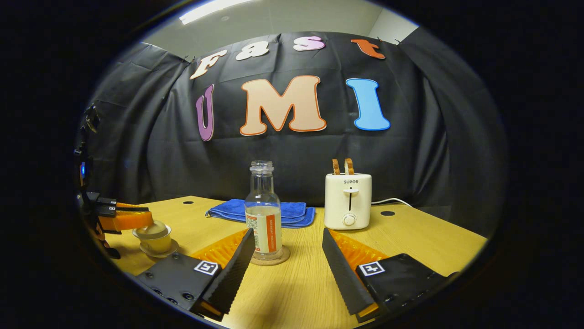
Need to know how much deeper the spot at pixel [221, 134] is than the spot at pixel [366, 214].
[A] 33.1 centimeters
[B] 49.7 centimeters
[A]

what's the real distance the spot at pixel [186, 249] to the spot at pixel [376, 103]
[A] 45.3 centimeters
[B] 84.1 centimeters
[C] 156.2 centimeters
[D] 24.4 centimeters
[B]

Tell me the distance from the viewpoint to the spot at pixel [344, 112].
[A] 95.2 centimeters
[B] 53.9 centimeters
[B]

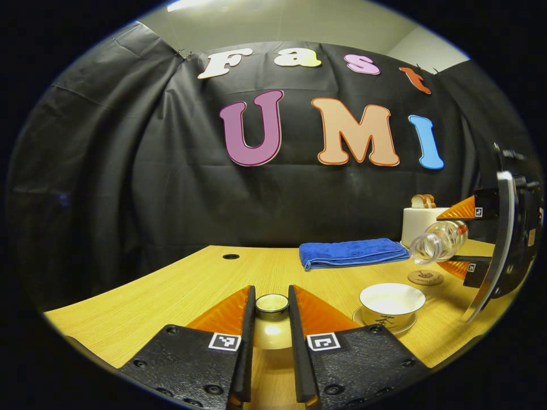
what's the real distance the spot at pixel [142, 287] to the spot at pixel [299, 157]
[A] 31.4 centimeters
[B] 63.6 centimeters
[B]

Tell me the distance from the viewpoint to the spot at pixel [299, 157].
[A] 113.7 centimeters
[B] 62.7 centimeters
[B]

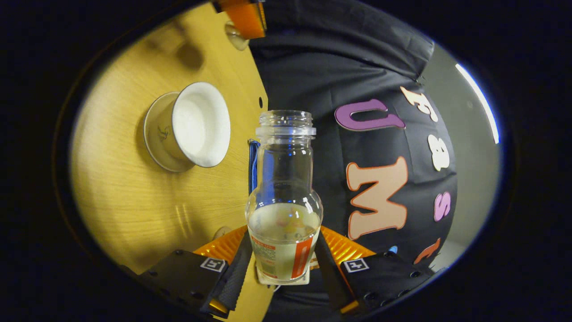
what's the real distance the spot at pixel [297, 67] to the spot at pixel [277, 75]
[A] 7.1 centimeters
[B] 12.5 centimeters
[C] 22.0 centimeters
[B]

Tell me the distance from the viewpoint to the spot at pixel [407, 166].
[A] 51.3 centimeters
[B] 87.7 centimeters
[A]

